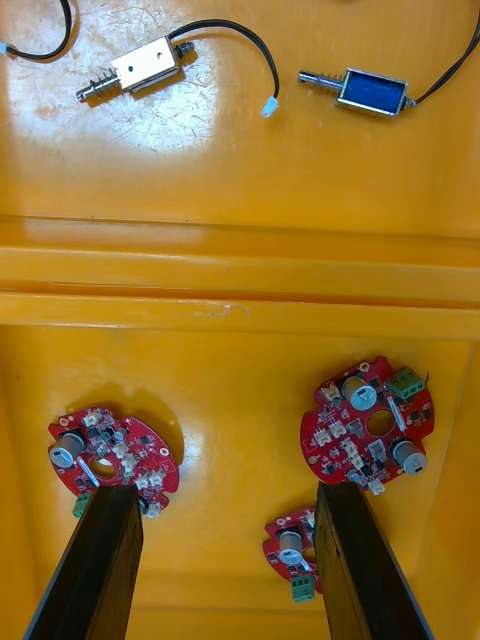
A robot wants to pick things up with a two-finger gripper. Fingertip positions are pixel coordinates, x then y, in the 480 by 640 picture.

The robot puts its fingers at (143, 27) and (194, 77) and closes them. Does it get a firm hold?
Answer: Yes

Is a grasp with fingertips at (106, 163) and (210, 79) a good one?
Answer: No

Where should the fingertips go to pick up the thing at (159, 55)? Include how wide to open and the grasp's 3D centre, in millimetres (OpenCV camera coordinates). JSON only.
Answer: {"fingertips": [[113, 40], [143, 115]], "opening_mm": 36, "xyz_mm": [-51, -117, 197]}

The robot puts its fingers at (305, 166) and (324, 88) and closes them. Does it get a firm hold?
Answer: No

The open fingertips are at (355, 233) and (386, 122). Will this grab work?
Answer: No

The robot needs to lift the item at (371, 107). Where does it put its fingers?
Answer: [[341, 132], [367, 50]]

